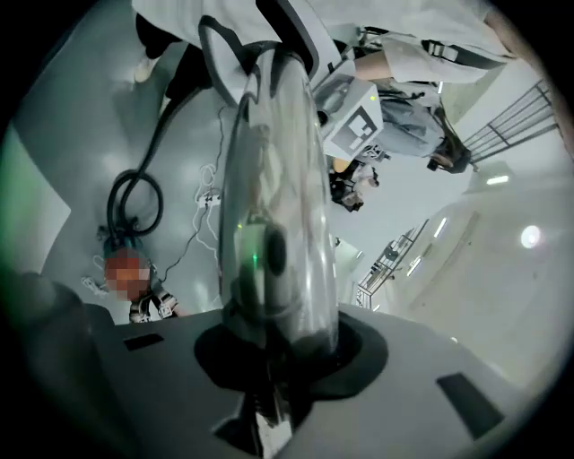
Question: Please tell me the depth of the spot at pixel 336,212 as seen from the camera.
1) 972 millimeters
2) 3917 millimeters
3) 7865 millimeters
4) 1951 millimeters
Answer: 2

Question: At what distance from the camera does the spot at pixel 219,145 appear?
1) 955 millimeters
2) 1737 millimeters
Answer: 1

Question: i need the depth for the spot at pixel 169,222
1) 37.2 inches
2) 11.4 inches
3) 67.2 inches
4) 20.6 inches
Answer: 1

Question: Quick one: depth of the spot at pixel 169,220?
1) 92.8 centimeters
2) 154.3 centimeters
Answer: 1

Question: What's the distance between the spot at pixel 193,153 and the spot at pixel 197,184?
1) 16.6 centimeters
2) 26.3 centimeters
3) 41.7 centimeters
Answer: 2

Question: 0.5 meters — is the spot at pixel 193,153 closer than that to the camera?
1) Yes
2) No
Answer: 2

